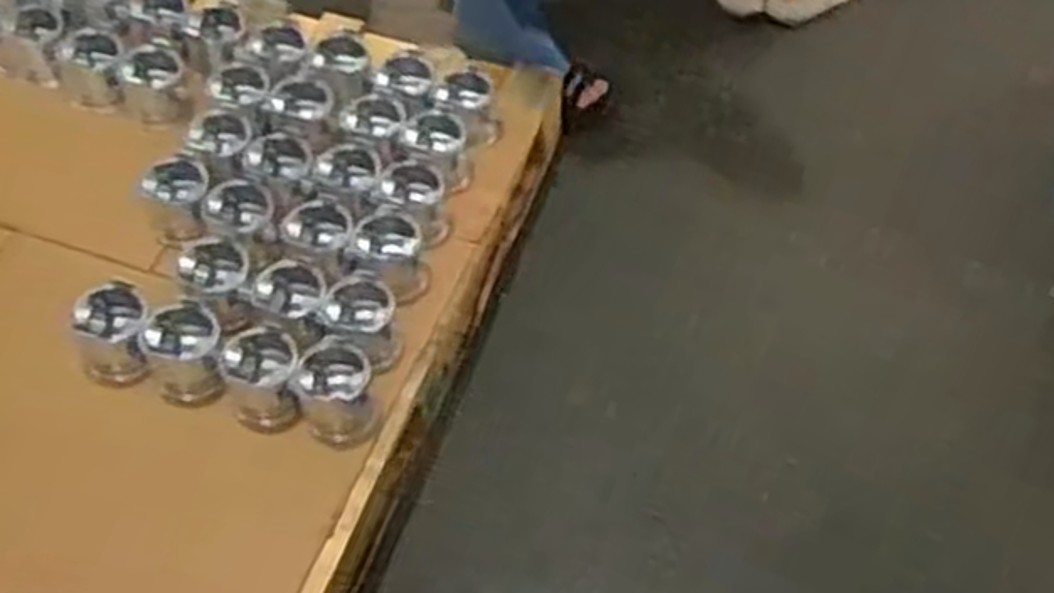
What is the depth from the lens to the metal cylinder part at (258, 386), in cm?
139.8
